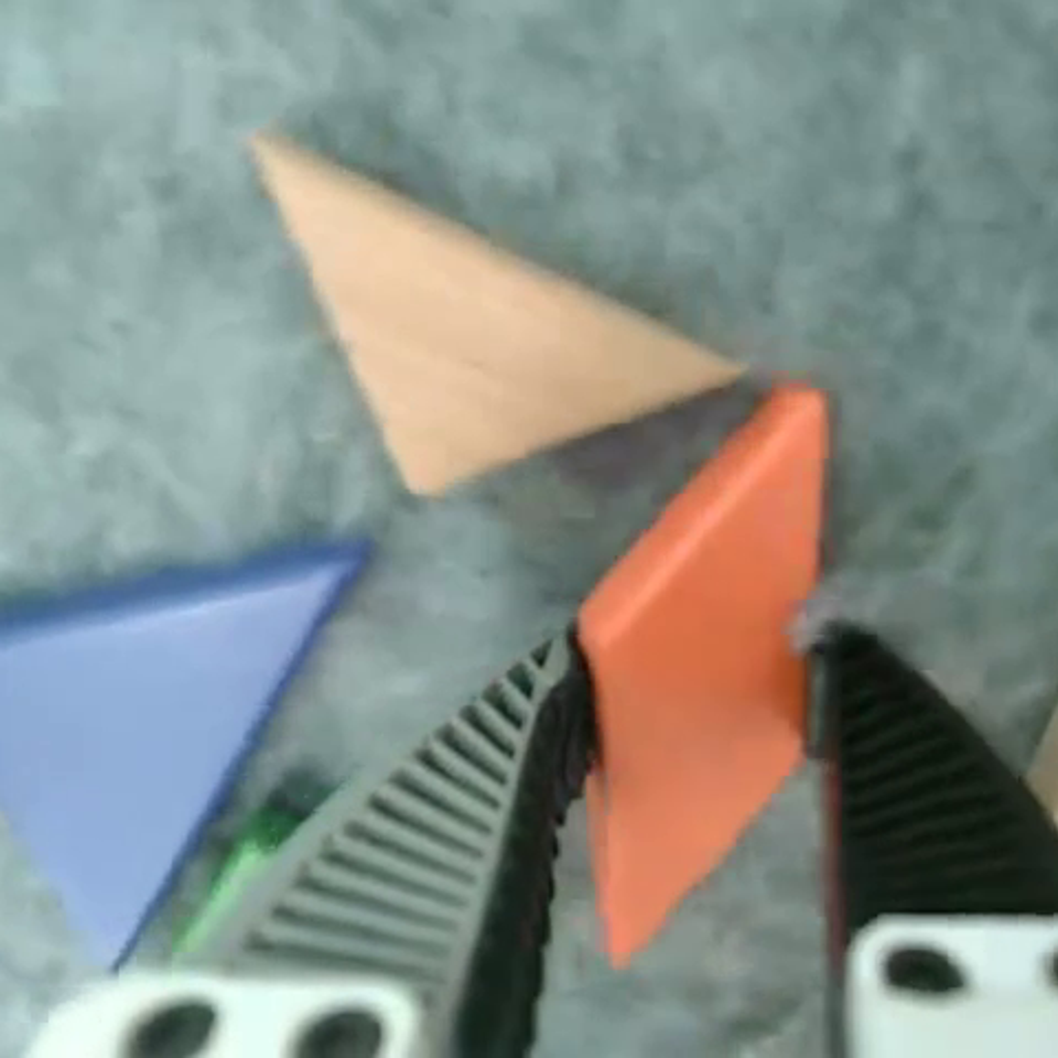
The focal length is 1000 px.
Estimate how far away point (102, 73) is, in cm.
8.8
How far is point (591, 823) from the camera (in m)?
0.12
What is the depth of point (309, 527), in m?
0.10
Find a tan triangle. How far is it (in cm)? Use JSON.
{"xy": [488, 362], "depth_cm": 9.1}
